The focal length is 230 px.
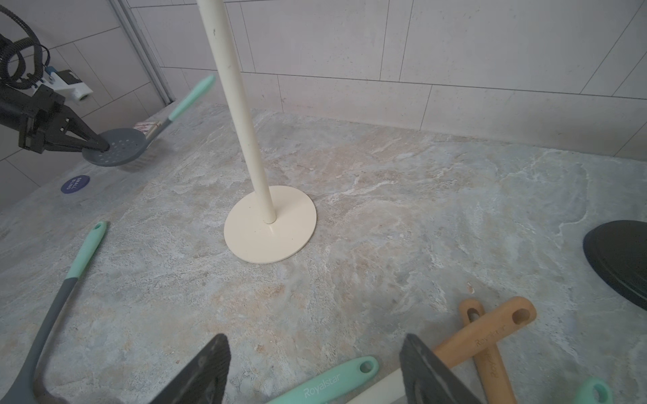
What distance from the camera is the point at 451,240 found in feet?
0.985

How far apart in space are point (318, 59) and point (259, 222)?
0.338 metres

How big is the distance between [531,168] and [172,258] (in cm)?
57.3

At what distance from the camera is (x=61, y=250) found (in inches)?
14.26

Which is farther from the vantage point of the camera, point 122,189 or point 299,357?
point 122,189

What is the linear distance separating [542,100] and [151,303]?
0.665m

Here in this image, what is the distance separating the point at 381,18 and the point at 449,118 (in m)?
0.214

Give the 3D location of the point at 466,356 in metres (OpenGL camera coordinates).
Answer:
(0.136, -0.117, -0.200)

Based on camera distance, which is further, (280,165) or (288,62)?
(288,62)

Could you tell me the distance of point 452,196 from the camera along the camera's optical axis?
1.137 ft

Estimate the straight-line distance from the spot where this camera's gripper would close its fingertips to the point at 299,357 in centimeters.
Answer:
16.6

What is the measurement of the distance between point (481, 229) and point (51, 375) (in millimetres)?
537

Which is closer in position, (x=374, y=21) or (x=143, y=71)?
(x=374, y=21)

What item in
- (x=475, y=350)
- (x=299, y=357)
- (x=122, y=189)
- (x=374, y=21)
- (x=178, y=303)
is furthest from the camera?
(x=122, y=189)

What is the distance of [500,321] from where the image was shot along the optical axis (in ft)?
0.668

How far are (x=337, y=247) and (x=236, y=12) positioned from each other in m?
0.481

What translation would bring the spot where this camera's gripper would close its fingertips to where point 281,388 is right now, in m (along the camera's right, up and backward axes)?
(-0.031, -0.107, -0.125)

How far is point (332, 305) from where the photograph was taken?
264mm

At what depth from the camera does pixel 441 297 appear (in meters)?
0.257

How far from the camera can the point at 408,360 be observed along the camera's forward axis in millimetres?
84

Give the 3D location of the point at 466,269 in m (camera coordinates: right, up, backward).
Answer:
(0.186, -0.063, -0.274)

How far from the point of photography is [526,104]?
39.4cm

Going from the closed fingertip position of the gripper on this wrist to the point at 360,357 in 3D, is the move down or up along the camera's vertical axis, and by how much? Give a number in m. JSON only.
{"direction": "down", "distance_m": 0.084}

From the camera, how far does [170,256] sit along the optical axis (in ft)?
1.089

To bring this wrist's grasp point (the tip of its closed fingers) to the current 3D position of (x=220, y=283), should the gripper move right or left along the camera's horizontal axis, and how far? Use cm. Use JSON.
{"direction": "left", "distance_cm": 12.2}

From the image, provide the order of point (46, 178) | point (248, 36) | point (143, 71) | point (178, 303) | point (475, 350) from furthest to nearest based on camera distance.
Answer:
point (143, 71)
point (46, 178)
point (248, 36)
point (178, 303)
point (475, 350)

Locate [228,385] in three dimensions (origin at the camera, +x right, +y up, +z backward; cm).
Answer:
(-8.4, -15.9, -22.6)
